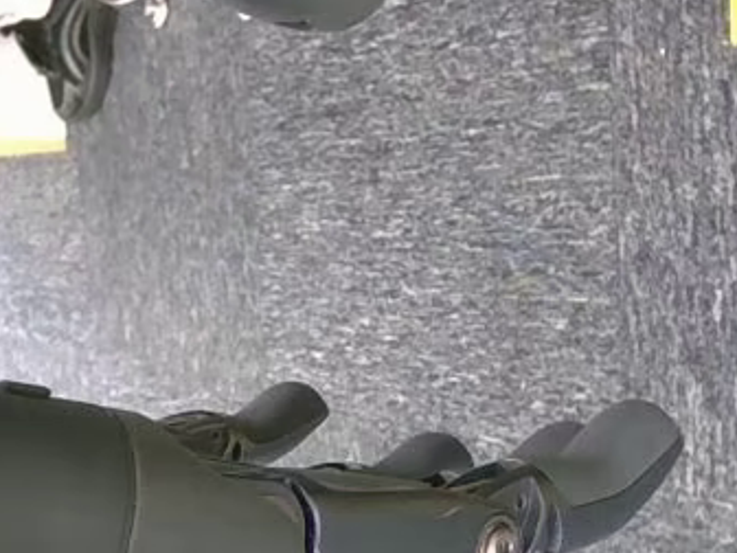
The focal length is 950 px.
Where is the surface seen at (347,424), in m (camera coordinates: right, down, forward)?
(-0.021, 0.160, 1.020)

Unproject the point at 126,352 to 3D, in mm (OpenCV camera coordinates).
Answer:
(-373, 118, 1482)

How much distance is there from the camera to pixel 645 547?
717 mm

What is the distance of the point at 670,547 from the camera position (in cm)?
69.7

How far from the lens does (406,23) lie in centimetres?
88.1

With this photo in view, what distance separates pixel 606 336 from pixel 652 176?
0.431ft

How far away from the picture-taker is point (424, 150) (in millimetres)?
880

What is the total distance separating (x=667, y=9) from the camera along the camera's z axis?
2.154 feet

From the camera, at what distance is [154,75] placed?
131.4cm

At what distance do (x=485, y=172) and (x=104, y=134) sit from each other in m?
0.84

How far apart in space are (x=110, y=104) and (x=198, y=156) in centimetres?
28.5

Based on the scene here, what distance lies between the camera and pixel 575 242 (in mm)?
745

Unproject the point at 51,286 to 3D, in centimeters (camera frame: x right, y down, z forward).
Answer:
(-57.0, 1.8, 173.4)

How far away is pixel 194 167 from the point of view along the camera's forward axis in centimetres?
124.5

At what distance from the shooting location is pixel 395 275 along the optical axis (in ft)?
3.05
